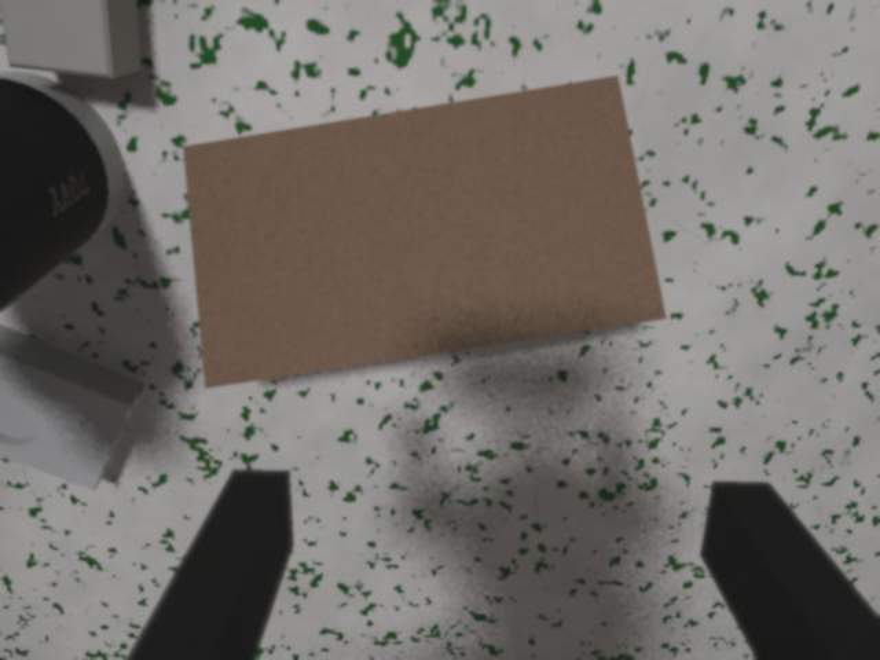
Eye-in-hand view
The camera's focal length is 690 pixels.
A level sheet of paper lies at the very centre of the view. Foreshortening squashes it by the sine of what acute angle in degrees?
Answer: 63°
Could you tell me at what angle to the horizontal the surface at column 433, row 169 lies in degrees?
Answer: 36°
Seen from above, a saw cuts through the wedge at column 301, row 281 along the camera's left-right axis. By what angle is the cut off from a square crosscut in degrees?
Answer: 86°
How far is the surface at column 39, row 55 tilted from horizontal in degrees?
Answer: 0°
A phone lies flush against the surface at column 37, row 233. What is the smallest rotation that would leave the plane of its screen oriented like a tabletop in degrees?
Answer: 90°
